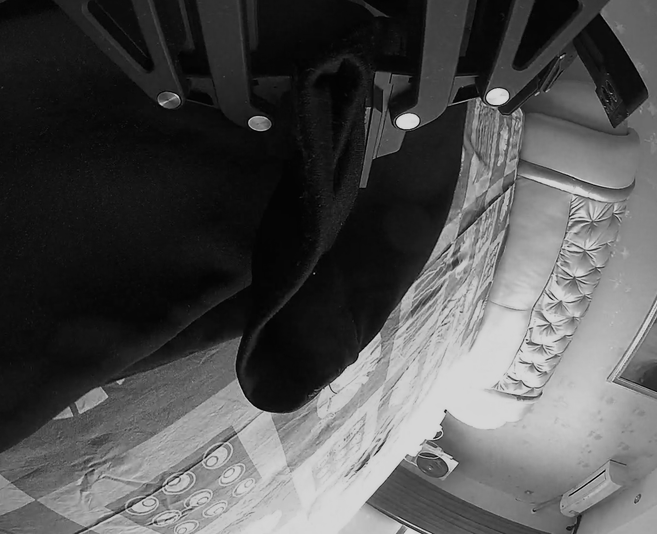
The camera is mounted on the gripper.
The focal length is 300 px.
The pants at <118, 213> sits 9.3 cm from the camera.
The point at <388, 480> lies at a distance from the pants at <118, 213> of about 323.0 cm.
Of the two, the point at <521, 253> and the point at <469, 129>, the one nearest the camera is the point at <469, 129>.
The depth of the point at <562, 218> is 93.1 cm.
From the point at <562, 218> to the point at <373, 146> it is 127.7 cm.
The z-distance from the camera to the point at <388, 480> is 237.8 cm.
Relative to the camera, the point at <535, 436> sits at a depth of 166.9 cm.
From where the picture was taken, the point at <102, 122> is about 7.7 cm away.
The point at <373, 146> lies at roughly 9.3 cm from the camera.
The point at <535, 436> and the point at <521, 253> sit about 176.5 cm from each other.
